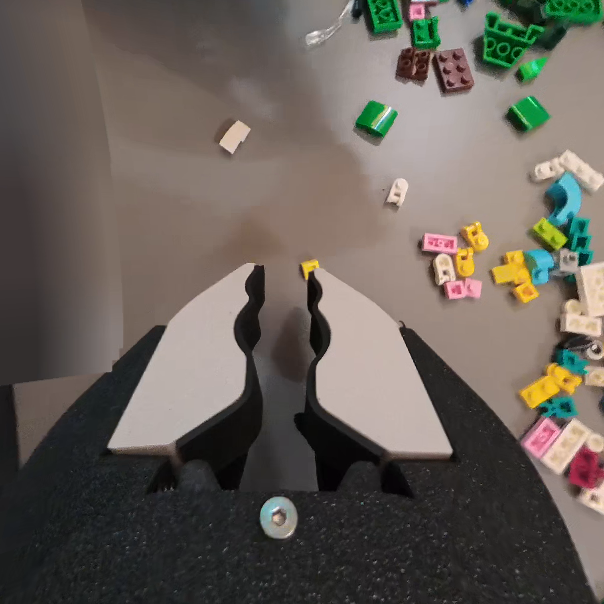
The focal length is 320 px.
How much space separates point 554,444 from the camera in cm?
15.0

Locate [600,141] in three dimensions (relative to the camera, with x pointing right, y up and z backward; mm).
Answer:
(160, 87, -183)

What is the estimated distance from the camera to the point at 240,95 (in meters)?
0.175

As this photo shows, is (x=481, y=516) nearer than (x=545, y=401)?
Yes

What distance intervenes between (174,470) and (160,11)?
0.243 metres

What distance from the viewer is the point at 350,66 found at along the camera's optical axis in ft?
0.597

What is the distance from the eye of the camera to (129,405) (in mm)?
68

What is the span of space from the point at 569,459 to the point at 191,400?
16.6cm

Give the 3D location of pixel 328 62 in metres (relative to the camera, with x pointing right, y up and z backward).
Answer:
(0.014, 0.137, -0.181)

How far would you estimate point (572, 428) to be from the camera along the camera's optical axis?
0.154 m

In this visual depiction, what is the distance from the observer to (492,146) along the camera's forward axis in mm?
179

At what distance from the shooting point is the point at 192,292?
0.156 metres

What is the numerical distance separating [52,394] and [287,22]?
0.775 feet

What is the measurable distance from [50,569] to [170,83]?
210mm

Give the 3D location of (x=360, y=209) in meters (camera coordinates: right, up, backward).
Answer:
(0.029, 0.048, -0.169)

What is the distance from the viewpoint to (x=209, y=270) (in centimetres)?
15.8

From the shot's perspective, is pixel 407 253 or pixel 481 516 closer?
pixel 481 516

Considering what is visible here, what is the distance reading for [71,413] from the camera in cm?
6.6

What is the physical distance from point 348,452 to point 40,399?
15.1 cm

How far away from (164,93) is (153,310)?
4.81 inches
